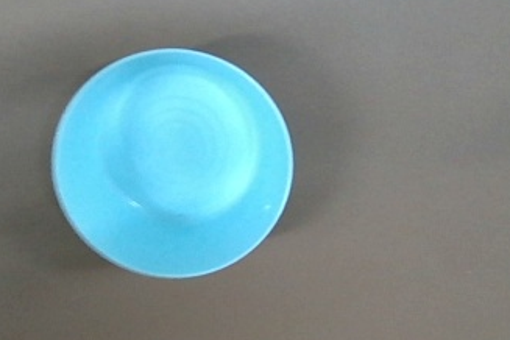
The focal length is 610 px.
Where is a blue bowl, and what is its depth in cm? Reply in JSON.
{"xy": [172, 145], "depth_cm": 34.7}
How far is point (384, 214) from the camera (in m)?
0.360
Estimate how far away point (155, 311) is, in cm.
37.7
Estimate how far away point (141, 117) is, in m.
0.342
